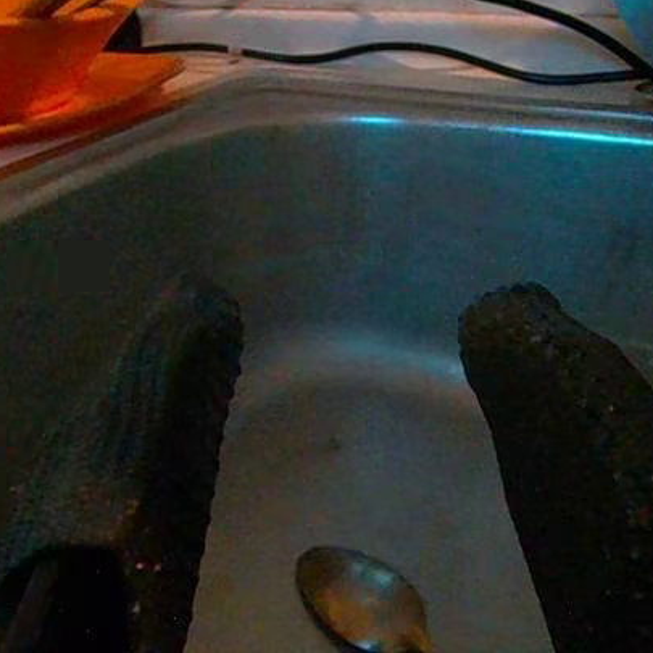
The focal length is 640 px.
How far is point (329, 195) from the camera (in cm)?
37.5
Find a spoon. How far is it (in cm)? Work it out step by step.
Position in the image: (360, 602)
Endpoints: (300, 598), (421, 598)
Span in the image = 421 - 300 = 121 px
True span ~ 5.6 cm
Depth = focal length * true span / span in the image = 640 * 5.6 / 121 = 29.6 cm
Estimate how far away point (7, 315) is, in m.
0.262
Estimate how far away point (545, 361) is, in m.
0.078
